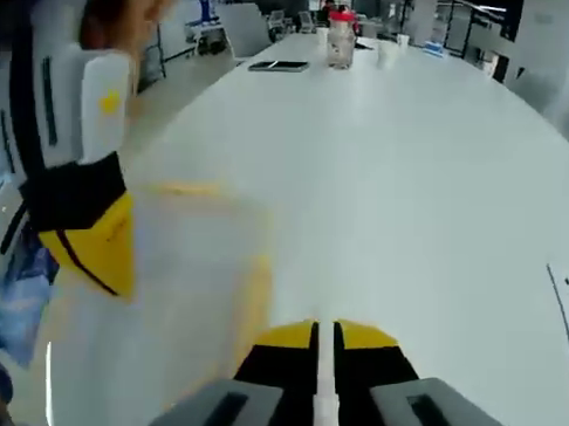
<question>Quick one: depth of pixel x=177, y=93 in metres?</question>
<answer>2.774 m.</answer>
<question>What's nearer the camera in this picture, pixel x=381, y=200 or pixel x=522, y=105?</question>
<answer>Pixel x=381, y=200.</answer>
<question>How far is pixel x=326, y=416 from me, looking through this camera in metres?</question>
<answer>0.111 m.</answer>
